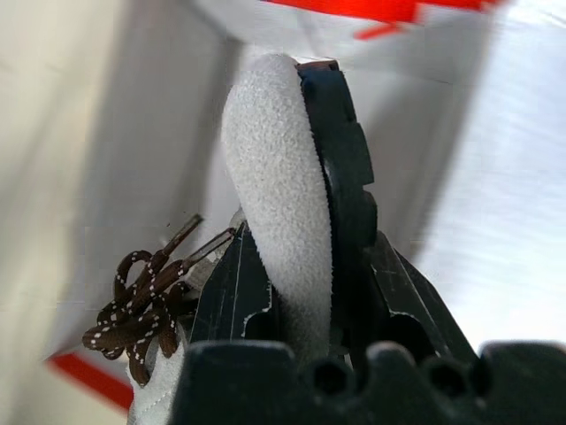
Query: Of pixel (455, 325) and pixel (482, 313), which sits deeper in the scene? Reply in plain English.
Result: Comparing pixel (482, 313) and pixel (455, 325), the more distant object is pixel (482, 313).
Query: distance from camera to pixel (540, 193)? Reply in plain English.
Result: Pixel (540, 193) has a depth from the camera of 16 cm.
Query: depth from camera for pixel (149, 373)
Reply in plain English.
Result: From where the picture was taken, pixel (149, 373) is about 13 cm away.
